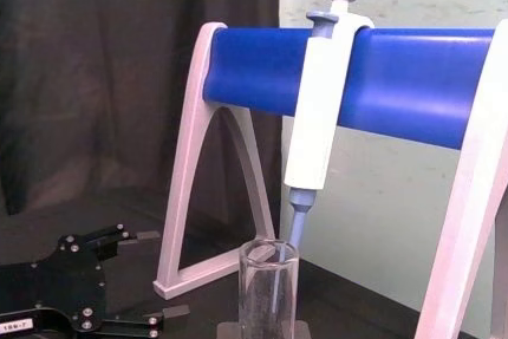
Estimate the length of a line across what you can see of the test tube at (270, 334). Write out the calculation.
True size ≈ 1.6 cm
Opposite edges: (241, 334), (293, 335)
Apparent size = √((293 − 241)² + (335 − 334)²) = 52 px
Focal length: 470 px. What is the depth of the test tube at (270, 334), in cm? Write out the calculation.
Distance from the camera = focal length × true size ÷ apparent size = 470 × 1.6 ÷ 52 = 14.5 cm
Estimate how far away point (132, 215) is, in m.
0.714
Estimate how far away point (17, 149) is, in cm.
70.4
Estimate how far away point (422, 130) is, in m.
0.281
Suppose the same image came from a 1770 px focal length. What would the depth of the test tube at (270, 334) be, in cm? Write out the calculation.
Distance from the camera = focal length × true size ÷ apparent size = 1770 × 1.6 ÷ 52 = 54.5 cm
